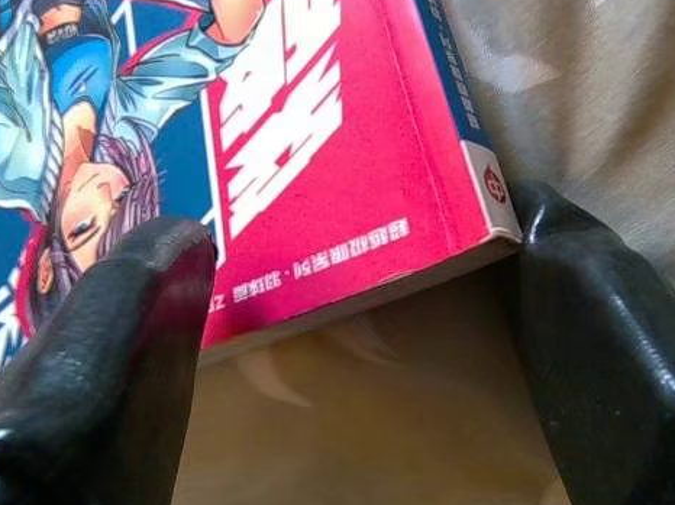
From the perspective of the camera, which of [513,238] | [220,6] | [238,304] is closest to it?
[513,238]

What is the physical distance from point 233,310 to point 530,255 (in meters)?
0.055

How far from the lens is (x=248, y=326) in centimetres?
10.7

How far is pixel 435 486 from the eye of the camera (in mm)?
120

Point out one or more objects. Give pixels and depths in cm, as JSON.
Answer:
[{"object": "book", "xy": [254, 115], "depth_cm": 11.9}]

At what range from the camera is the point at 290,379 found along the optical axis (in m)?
0.123

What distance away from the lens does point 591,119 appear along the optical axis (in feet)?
0.300

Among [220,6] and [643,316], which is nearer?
[643,316]

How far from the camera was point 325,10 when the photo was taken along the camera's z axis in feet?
0.367

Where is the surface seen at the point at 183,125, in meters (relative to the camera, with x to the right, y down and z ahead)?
(-0.035, -0.029, 0.132)

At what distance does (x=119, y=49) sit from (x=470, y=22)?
94 millimetres

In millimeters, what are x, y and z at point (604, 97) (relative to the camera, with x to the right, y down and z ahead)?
(42, -25, 91)

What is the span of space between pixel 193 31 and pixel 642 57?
0.097 metres

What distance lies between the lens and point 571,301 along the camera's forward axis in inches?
2.96

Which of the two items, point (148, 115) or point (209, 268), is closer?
point (209, 268)

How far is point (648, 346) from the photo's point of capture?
6.0 cm

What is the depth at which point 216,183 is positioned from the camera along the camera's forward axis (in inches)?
4.79

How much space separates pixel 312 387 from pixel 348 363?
0.035 feet
